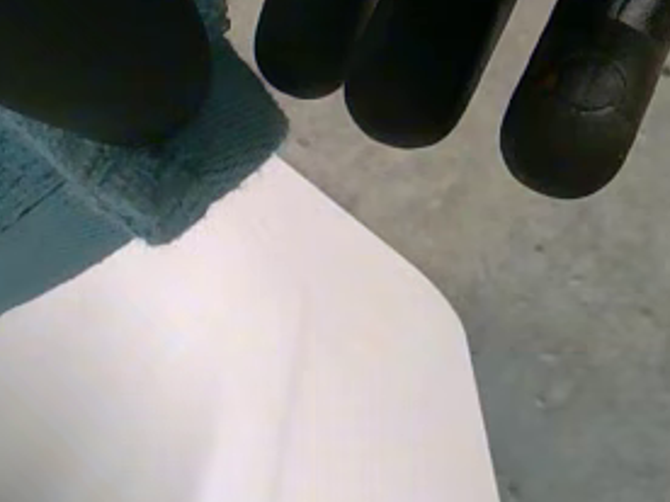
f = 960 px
<question>How far does the camera sit from the spot at (396, 466)? Roughly is fine. Reply in plain English.</question>
<answer>42 cm, roughly.</answer>
<question>Depth to the spot at (433, 345), please. Roughly is fine. Reply in plain English.</question>
<answer>Approximately 58 cm.</answer>
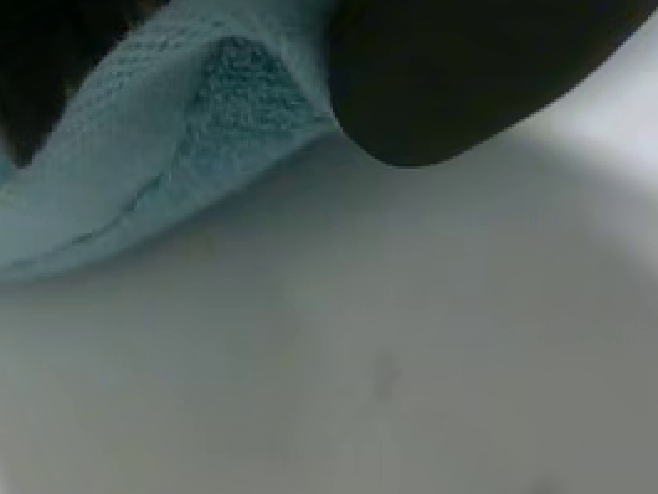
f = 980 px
<question>How far does the camera sit from the spot at (348, 299)? Roughly is fine. Reply in plain English.</question>
<answer>13 cm, roughly.</answer>
<question>Depth to the spot at (11, 413), please. Roughly is fine. Reply in plain English.</question>
<answer>Approximately 14 cm.</answer>
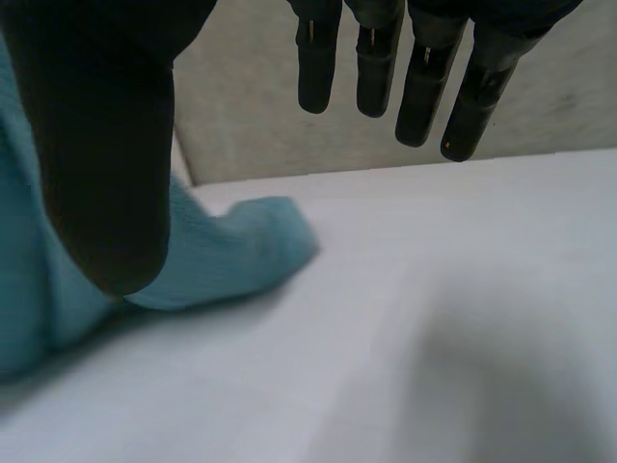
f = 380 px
<question>How far does the camera sit from the spot at (178, 72)? Roughly is fine. Reply in plain English.</question>
<answer>84 cm, roughly.</answer>
<question>Depth to the spot at (579, 90), please. Roughly is fine. Reply in plain English.</question>
<answer>Approximately 53 cm.</answer>
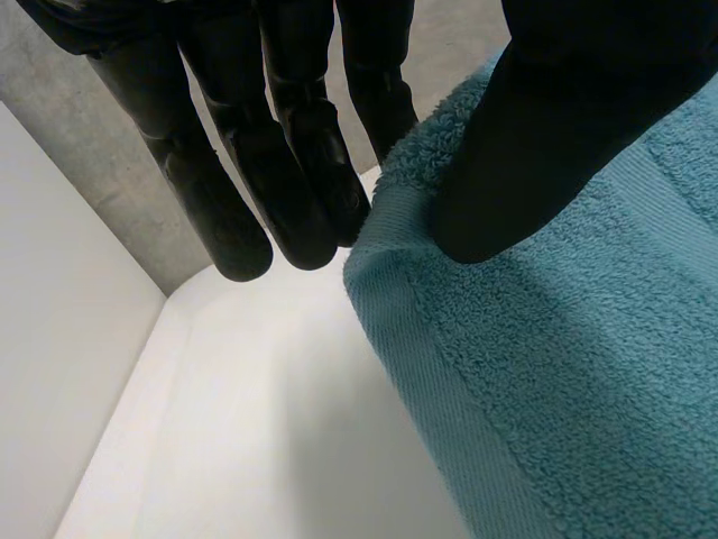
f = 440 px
<question>How far does the camera sit from the spot at (252, 367)? Roughly is fine. Reply in plain English.</question>
<answer>31 cm, roughly.</answer>
<question>Depth to the spot at (381, 455), please. Roughly is fine. Reply in plain English.</question>
<answer>Approximately 19 cm.</answer>
